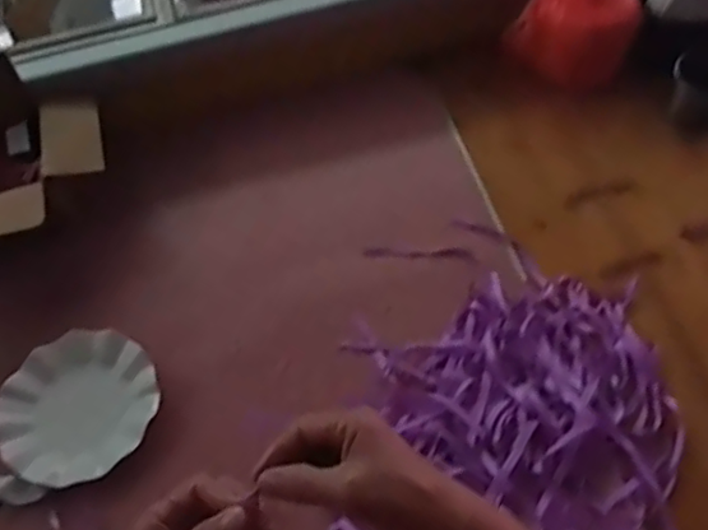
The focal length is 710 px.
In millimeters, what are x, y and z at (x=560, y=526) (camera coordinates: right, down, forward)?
(210, 267, 715)

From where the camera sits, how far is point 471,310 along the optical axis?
85.1 cm

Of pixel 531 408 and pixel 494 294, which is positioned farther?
pixel 494 294

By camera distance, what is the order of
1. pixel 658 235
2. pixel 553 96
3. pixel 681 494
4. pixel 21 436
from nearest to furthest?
pixel 681 494 → pixel 21 436 → pixel 658 235 → pixel 553 96

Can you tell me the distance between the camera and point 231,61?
981mm

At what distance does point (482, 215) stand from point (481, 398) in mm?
262

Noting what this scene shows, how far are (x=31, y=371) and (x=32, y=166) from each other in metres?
0.294

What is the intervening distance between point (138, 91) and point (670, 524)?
839 mm

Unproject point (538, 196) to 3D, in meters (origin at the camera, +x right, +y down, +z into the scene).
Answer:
(0.247, -0.091, 0.948)

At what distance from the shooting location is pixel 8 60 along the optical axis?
947mm

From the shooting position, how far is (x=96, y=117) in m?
0.971

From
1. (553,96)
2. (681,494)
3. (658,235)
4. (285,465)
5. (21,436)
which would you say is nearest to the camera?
(285,465)

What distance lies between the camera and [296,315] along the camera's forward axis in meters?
0.882

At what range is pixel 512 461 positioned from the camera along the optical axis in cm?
74.9

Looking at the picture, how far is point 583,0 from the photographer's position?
36.55 inches

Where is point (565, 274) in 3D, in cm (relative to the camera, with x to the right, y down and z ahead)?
(26.4, 1.2, 88.3)

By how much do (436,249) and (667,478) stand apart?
0.377m

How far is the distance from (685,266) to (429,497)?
0.583 meters

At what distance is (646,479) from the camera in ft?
2.396

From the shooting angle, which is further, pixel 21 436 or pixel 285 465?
pixel 21 436

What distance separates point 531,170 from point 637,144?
0.147 m

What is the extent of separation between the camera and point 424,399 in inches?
31.53

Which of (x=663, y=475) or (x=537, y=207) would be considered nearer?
(x=663, y=475)
